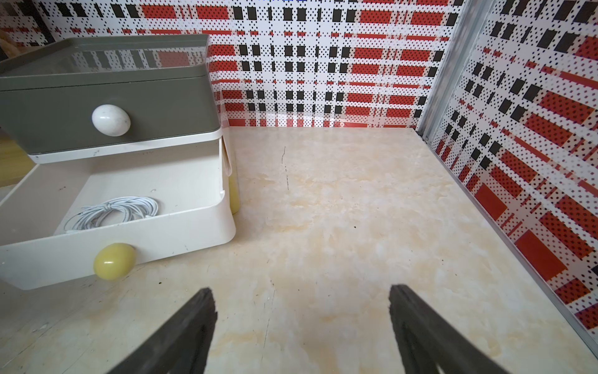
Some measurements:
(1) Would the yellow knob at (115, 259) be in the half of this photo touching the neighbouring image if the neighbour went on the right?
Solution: no
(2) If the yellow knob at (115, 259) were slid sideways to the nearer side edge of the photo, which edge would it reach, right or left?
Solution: left
